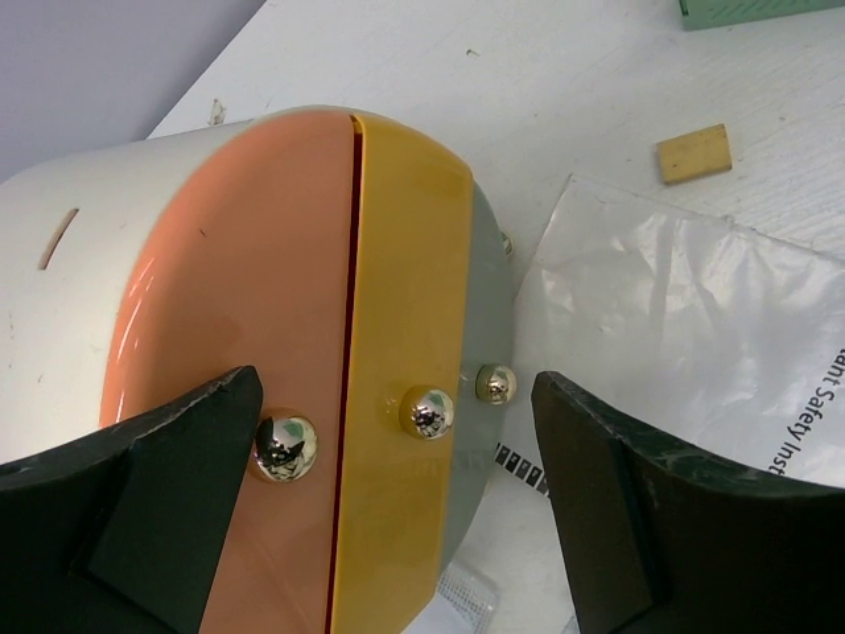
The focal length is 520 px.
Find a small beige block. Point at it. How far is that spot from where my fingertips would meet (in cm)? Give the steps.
Where the fingertips would meet: at (393, 380), depth ≈ 14.9 cm
Small beige block: at (693, 155), depth ≈ 26.5 cm
Forward = object depth - fingertip depth = 26.5 - 14.9 = 11.6 cm
Right of the fingertips ≈ 15.1 cm
Down from the fingertips ≈ -10.3 cm
Straight-line distance = √(forward² + right² + down²) = √(11.6² + 15.1² + (-10.3)²) = 21.6 cm
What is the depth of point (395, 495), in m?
0.22
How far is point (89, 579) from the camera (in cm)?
7.4
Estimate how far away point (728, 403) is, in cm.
26.5
